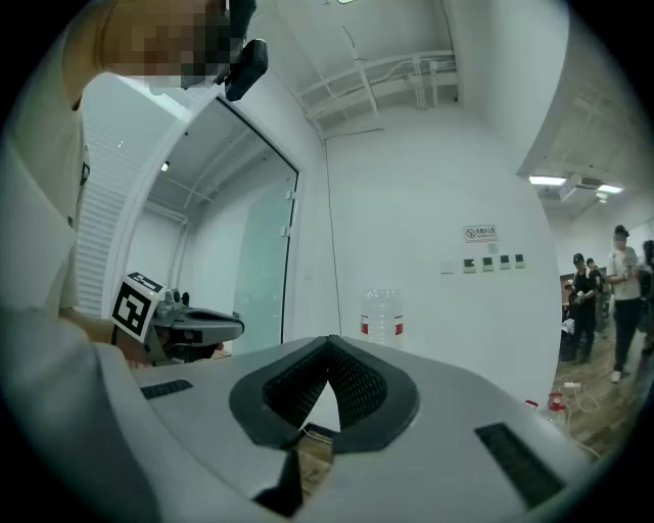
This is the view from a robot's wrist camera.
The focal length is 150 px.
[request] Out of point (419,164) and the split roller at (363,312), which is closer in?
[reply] No split roller in view
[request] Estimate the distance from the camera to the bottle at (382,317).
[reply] 76.8 centimeters
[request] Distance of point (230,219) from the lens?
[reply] 217.1 centimeters
